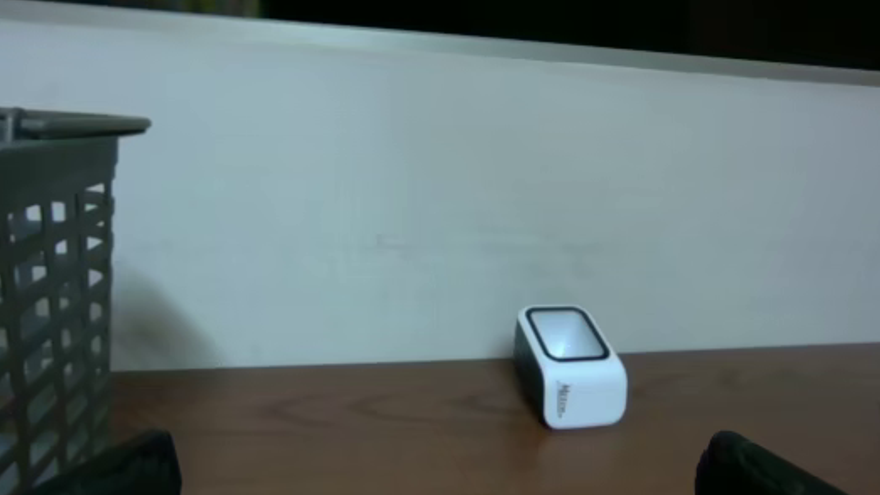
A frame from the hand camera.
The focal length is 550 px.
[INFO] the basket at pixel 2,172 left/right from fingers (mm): left by 170
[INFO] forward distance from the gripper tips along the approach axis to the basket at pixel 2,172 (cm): 13.7
